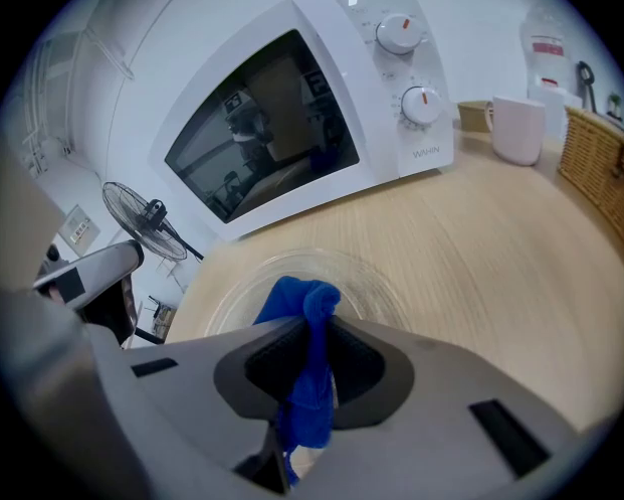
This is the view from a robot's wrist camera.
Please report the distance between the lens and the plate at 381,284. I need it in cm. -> 12.3 centimetres
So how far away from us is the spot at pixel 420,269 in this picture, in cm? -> 11.2 centimetres
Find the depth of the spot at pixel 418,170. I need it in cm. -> 15.7 centimetres
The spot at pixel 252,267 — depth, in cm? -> 23.8 centimetres
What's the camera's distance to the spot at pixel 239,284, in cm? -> 22.8 centimetres
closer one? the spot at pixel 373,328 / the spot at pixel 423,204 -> the spot at pixel 373,328
